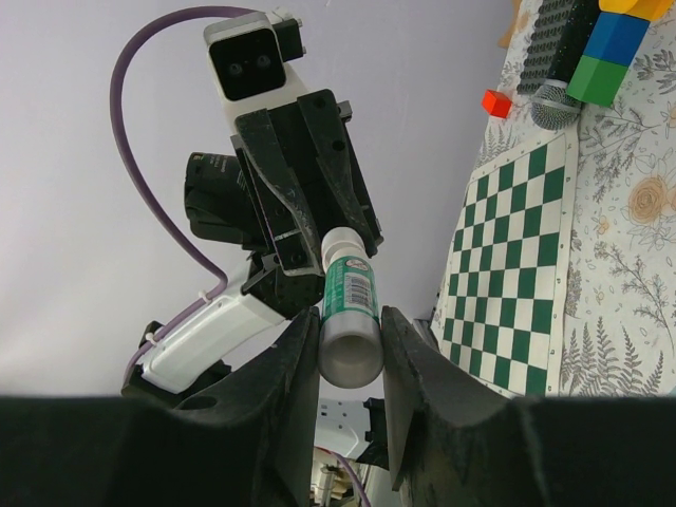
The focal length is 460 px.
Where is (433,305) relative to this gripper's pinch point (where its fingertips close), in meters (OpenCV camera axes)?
(0.191, 0.086, 0.774)

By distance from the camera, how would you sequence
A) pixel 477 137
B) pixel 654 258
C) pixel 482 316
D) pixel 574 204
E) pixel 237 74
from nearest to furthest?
pixel 237 74, pixel 654 258, pixel 574 204, pixel 482 316, pixel 477 137

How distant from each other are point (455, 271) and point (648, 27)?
1.410ft

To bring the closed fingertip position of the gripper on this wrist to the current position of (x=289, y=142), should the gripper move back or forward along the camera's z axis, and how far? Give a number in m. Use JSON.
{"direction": "forward", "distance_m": 0.137}

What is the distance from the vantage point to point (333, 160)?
259mm

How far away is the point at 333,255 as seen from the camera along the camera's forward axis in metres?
0.19

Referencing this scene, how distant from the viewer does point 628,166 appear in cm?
39.7

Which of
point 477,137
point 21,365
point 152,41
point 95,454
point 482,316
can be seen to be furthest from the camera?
point 21,365

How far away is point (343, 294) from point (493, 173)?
0.58 meters

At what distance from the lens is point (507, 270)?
582mm

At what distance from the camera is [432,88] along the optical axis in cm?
77.4

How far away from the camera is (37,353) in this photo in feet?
2.94

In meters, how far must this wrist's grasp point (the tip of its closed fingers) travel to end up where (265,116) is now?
0.17

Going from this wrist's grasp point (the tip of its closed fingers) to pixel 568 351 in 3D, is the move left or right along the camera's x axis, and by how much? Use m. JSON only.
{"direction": "right", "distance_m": 0.224}

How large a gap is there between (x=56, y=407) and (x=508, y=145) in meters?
0.67

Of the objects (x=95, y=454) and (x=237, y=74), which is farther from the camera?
(x=237, y=74)

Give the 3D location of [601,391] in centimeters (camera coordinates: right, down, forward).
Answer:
(23.2, 12.1, 39.0)

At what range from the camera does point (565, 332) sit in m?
0.45

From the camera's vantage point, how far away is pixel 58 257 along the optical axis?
833mm

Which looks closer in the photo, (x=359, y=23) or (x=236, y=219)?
(x=236, y=219)

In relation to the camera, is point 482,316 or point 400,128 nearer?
point 482,316

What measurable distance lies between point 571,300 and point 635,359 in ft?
0.32

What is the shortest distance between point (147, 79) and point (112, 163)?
0.15 m

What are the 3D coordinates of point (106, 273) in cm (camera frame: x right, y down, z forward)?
(-42.4, 3.6, 84.8)

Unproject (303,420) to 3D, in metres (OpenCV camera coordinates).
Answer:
(-0.007, 0.037, 0.100)

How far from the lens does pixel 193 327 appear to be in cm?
45.7

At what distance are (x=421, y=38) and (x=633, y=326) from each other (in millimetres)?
570
